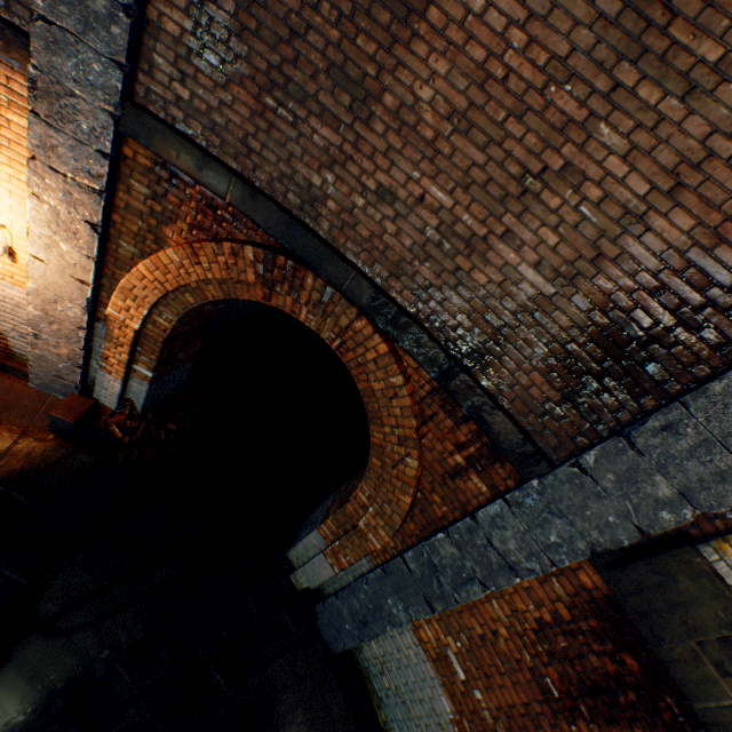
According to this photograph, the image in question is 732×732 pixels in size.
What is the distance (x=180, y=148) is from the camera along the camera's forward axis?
329cm

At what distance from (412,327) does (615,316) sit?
1.57 m

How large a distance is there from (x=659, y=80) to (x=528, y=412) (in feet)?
7.69

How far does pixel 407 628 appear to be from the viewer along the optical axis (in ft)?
14.7

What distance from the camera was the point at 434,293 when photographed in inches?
130

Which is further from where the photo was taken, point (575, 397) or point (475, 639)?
point (475, 639)

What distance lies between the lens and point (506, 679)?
3.61m

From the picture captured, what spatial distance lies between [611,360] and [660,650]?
6.95 ft

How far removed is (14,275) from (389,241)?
4.59m

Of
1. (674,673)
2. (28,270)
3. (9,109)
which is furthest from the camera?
(28,270)

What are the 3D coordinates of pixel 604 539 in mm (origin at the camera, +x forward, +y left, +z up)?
(2771, -1806, -1312)

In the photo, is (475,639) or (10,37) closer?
(10,37)

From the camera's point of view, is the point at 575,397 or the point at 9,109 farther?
the point at 9,109

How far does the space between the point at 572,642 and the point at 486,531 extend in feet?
3.64

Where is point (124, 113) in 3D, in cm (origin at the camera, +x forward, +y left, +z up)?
(319, 211, 220)

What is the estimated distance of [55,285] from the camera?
4258mm

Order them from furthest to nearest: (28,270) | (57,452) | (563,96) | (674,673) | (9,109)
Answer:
(57,452), (28,270), (9,109), (674,673), (563,96)

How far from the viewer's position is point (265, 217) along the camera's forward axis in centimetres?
346

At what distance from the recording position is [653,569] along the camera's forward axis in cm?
256

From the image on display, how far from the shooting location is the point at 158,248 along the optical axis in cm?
404

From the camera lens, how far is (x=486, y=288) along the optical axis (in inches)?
120

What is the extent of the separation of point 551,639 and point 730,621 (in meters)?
1.45

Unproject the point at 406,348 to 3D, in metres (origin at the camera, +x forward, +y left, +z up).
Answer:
(3.49, -0.39, 0.17)
